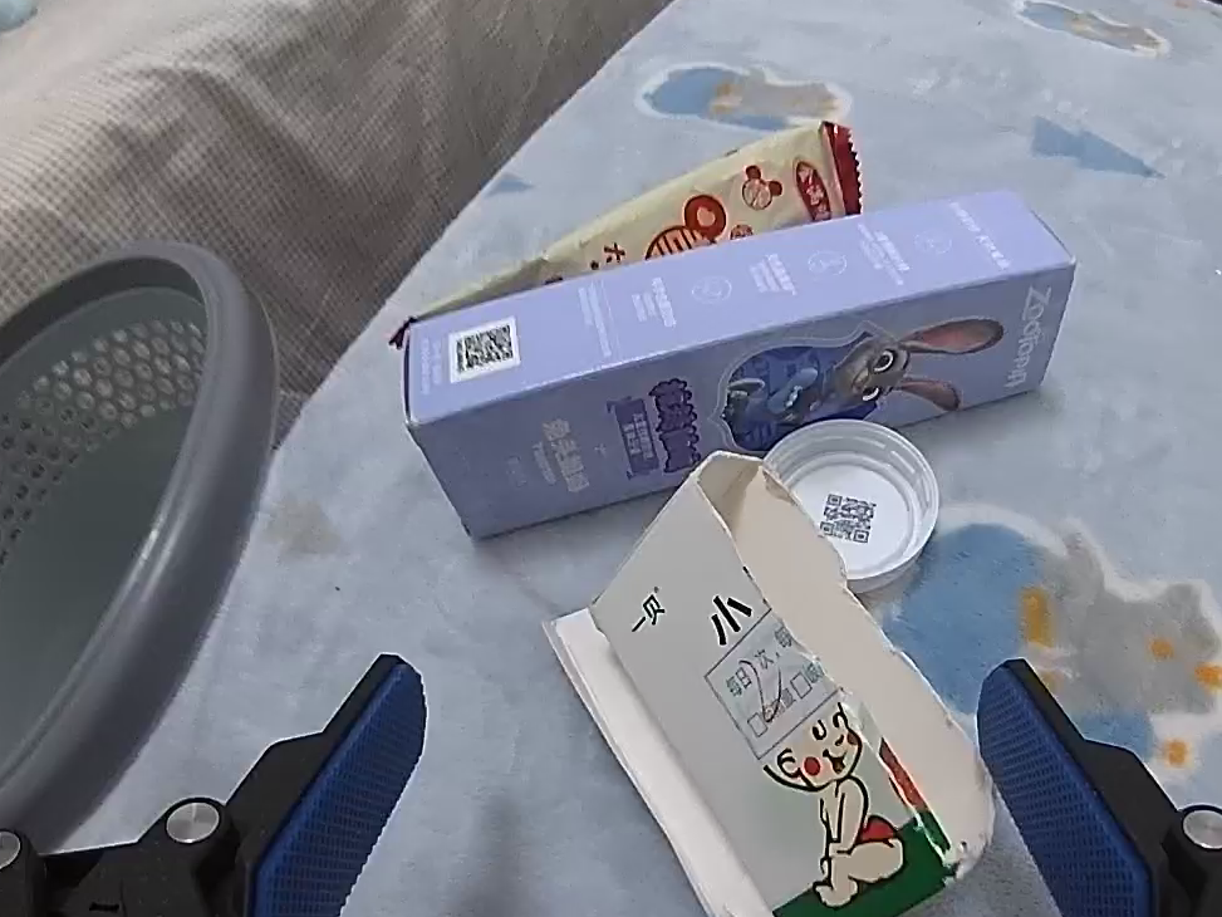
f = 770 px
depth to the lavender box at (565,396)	15 centimetres
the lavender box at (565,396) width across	5 centimetres
